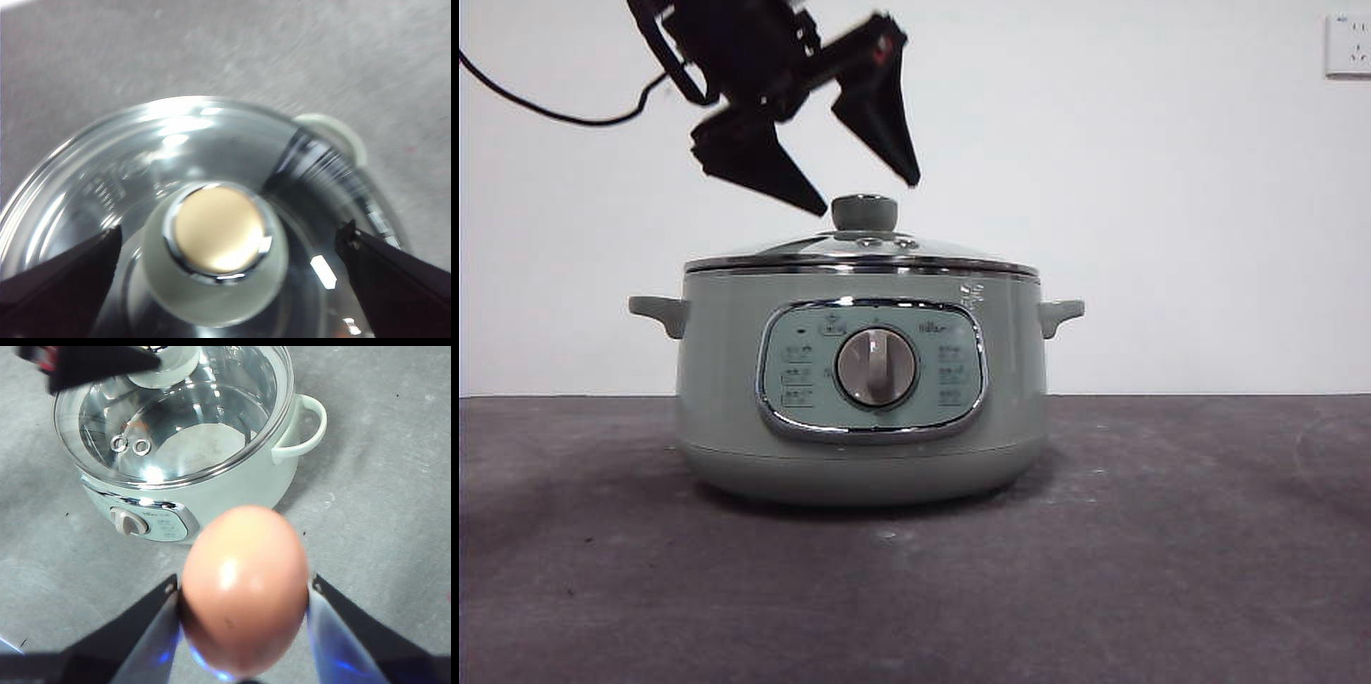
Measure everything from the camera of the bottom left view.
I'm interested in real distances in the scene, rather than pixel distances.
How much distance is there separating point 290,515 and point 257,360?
17.5cm

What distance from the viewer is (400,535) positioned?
0.406m

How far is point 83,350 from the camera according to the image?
30.4cm

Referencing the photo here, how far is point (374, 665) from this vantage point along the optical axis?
78 millimetres

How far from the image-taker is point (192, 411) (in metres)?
0.501

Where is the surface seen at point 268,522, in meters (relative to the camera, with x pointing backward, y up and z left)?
(-0.121, -0.002, -0.014)

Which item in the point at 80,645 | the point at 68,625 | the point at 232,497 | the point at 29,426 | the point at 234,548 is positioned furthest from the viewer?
the point at 29,426

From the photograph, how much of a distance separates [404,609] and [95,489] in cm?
32.3

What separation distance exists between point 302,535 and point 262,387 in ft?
0.571

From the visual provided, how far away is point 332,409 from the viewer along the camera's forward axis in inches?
19.99

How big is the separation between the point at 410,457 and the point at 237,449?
21.2 centimetres

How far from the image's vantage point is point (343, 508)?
434 mm

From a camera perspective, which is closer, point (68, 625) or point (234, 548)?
point (234, 548)

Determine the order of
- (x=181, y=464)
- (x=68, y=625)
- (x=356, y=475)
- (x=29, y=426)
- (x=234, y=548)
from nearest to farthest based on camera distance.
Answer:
1. (x=234, y=548)
2. (x=68, y=625)
3. (x=356, y=475)
4. (x=181, y=464)
5. (x=29, y=426)

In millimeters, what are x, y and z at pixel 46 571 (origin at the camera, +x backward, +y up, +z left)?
(-462, -66, 212)

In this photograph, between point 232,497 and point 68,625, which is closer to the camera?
point 232,497

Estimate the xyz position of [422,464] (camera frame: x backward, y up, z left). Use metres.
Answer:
(-0.443, 0.060, -0.236)

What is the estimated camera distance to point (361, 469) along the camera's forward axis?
1.491ft

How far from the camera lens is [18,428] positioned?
0.591 meters

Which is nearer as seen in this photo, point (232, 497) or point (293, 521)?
point (232, 497)

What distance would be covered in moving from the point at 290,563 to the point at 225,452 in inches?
14.91

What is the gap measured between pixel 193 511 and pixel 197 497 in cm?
2.0

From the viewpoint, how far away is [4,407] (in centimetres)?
62.0
